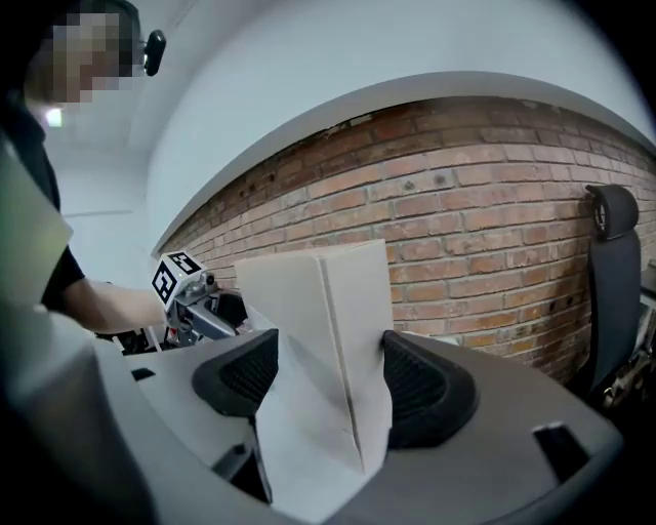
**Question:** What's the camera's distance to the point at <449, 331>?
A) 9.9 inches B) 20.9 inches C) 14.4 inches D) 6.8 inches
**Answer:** C)

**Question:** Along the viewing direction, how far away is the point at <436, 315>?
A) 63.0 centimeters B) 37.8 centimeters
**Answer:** B)

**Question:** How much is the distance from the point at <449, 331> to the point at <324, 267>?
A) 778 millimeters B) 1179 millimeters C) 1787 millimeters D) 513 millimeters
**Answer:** D)

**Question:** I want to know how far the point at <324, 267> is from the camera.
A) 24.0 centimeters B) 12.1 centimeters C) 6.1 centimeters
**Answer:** C)

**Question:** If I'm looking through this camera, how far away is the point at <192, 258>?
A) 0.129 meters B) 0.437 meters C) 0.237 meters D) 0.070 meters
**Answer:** C)

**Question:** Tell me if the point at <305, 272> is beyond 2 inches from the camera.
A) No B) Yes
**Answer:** B)

